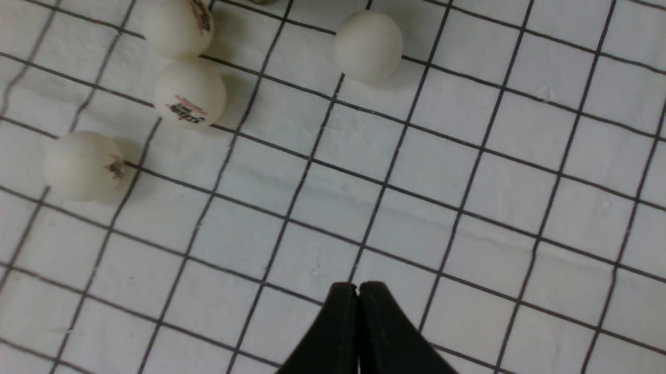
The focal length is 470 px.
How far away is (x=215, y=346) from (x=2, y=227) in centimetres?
15.6

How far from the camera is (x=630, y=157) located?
0.284 m

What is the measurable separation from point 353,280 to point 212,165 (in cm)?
11.3

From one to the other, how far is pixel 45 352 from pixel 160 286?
7.9 cm

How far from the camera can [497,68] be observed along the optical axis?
0.974 ft

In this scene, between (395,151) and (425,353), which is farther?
(395,151)

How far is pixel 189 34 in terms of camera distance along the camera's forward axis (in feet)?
0.905

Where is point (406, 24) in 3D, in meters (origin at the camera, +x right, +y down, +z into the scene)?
(0.041, -0.110, 0.305)

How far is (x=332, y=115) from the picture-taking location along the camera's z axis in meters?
0.298

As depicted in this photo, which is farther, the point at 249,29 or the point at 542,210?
the point at 249,29

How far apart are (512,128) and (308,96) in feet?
0.419

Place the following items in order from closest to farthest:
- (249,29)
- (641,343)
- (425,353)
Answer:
1. (425,353)
2. (641,343)
3. (249,29)

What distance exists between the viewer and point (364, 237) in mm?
285

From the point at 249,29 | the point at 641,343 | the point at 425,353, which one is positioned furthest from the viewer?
the point at 249,29

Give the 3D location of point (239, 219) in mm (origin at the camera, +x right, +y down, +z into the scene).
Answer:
(-64, 15, 290)

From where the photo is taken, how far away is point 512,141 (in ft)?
0.949

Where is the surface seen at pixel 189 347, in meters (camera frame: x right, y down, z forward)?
(-0.090, 0.090, 0.280)

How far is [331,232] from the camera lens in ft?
0.939

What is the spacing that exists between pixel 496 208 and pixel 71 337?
0.268 meters

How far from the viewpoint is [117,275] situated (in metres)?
0.290

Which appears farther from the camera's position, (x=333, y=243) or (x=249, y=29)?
(x=249, y=29)

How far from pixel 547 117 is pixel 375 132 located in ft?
0.345

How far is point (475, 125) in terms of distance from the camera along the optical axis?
0.958 feet
